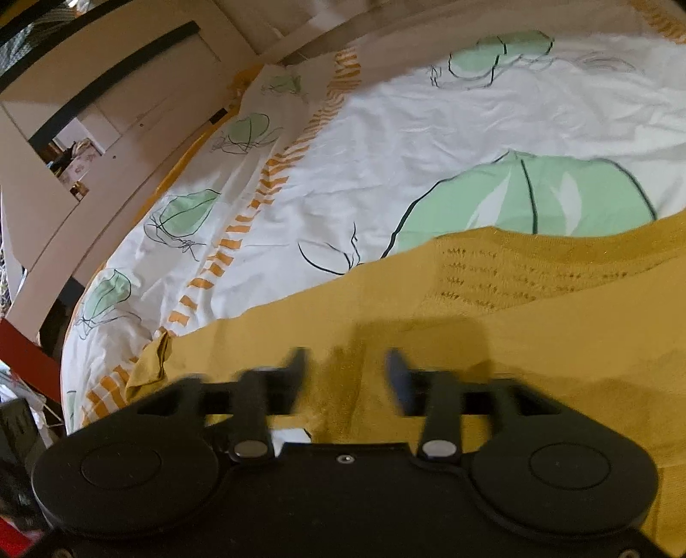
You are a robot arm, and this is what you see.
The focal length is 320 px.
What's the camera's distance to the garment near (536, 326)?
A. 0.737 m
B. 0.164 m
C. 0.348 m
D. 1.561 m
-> B. 0.164 m
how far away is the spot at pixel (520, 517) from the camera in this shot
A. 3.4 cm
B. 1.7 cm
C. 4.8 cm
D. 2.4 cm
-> A. 3.4 cm
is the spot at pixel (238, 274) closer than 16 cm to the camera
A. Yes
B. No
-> B. No
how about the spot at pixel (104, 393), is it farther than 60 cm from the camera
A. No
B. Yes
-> A. No
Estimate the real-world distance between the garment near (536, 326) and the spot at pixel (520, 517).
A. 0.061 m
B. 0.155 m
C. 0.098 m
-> B. 0.155 m
